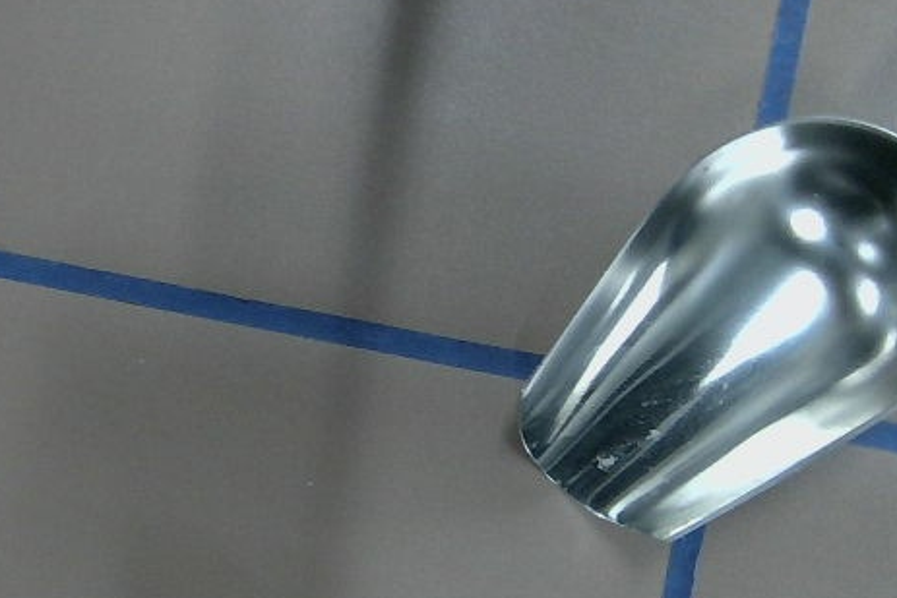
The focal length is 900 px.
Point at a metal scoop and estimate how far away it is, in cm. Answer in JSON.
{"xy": [756, 326], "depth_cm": 28.9}
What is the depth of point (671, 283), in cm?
28.8
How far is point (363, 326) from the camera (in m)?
0.32
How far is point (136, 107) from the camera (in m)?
0.33
